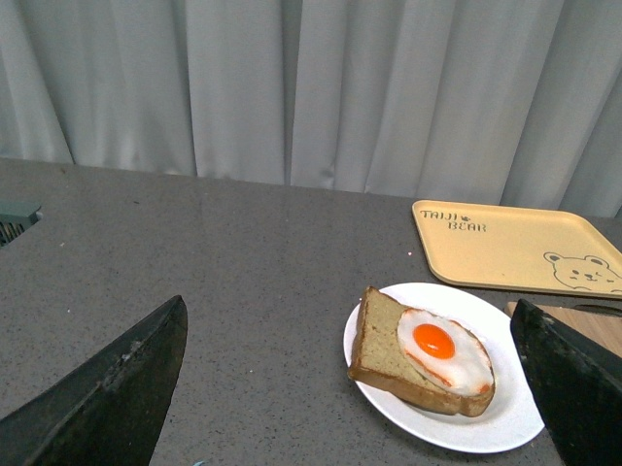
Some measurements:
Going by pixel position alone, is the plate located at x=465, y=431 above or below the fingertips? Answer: below
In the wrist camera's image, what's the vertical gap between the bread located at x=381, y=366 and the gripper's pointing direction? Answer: down 20.4 cm
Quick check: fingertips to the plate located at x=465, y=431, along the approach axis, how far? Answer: roughly 12.6 cm
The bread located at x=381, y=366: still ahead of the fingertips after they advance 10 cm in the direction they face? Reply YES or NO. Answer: YES
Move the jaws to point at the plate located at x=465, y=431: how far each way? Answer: right 12.4 cm / down 24.5 cm
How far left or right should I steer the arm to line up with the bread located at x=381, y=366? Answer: right 5.3 cm
